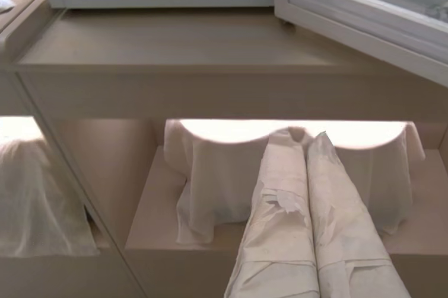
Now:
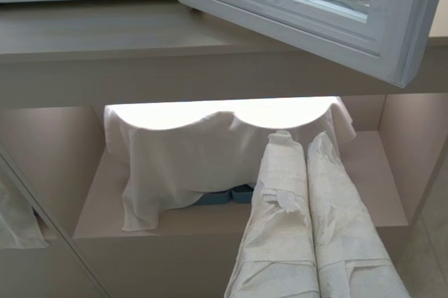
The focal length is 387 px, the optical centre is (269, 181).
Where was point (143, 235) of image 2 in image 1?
[196, 249]
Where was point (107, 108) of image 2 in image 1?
[170, 119]
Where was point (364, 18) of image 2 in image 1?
out of view
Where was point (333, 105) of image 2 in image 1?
[408, 127]
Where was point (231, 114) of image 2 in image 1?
[302, 130]
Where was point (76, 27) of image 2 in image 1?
[164, 38]
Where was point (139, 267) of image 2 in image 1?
[187, 279]
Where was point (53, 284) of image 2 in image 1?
[97, 290]
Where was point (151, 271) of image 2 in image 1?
[198, 284]
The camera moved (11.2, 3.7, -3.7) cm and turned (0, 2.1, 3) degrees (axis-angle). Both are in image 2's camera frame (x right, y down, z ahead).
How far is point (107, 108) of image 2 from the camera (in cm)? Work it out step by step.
In image 1: (170, 119)
Lens distortion: small
Without the rotation = (170, 119) rotated by (0, -2.1, -3) degrees = (152, 124)
Parallax in x = 152 - 107 = 45 px
Pixels from centre = 152 - 269 = -117 px
Depth = (focal length * move right - pixels from centre * move ahead) / parallax = (387 * 11.2 - (-117) * (-3.7)) / 45 = (4334.4 - 432.9) / 45 = 3901.5 / 45 = 86.7 cm
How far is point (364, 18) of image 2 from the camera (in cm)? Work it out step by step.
In image 1: out of view, so can't triangulate
Depth ≈ 42.8 cm
